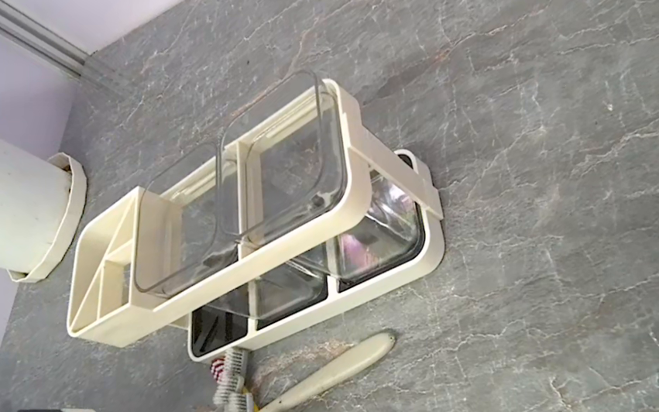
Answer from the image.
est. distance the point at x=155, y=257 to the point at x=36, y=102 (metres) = 0.641
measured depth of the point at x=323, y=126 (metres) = 0.284
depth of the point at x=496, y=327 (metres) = 0.282
